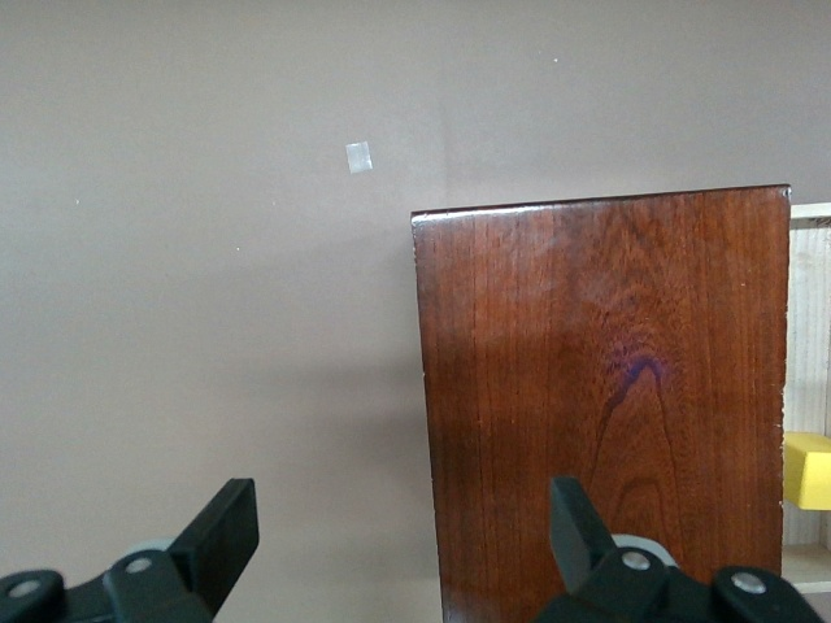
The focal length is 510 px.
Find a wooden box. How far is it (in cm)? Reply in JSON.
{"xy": [604, 391], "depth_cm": 35.5}
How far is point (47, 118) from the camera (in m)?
0.538
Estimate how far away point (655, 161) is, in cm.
53.6
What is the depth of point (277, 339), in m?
0.567
